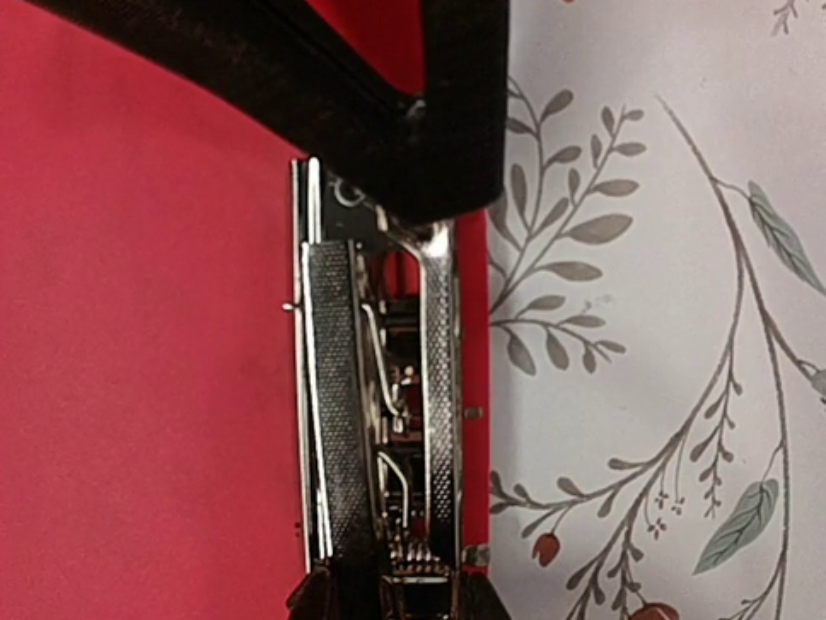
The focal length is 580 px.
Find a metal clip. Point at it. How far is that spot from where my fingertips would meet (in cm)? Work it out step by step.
Where the fingertips would meet: pixel (400, 597), depth ≈ 9.3 cm
Metal clip: pixel (376, 280), depth ≈ 9.3 cm
Forward = object depth - fingertip depth = 9.3 - 9.3 = 0.0 cm
Right of the fingertips ≈ -0.4 cm
Down from the fingertips ≈ -5.5 cm
Straight-line distance = √(forward² + right² + down²) = √(0.0² + (-0.4)² + (-5.5)²) = 5.5 cm
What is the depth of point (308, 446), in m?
0.09
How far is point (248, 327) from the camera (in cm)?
9.9
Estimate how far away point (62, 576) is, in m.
0.10
